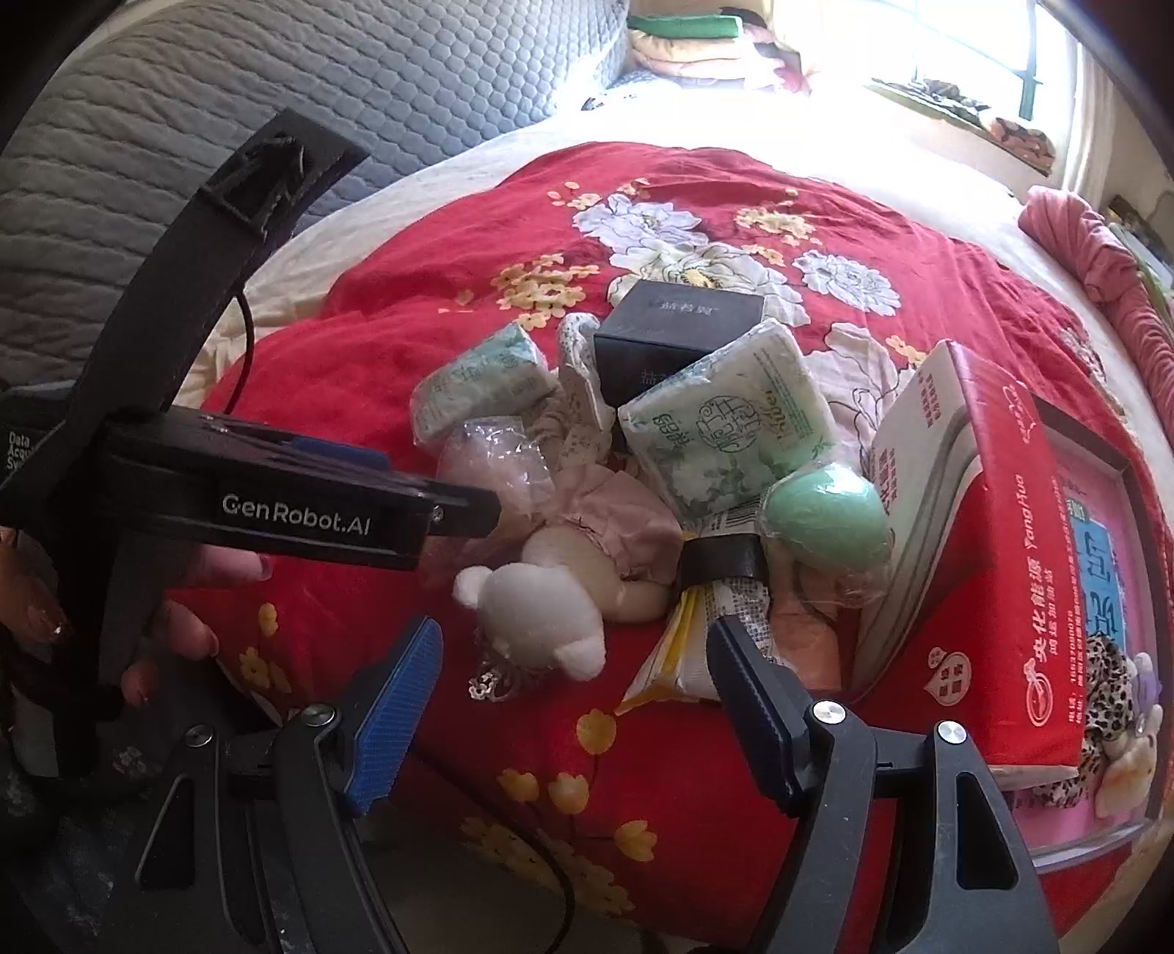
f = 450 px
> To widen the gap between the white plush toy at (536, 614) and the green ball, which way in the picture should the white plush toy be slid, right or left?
left
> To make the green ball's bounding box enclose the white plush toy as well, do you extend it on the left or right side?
left
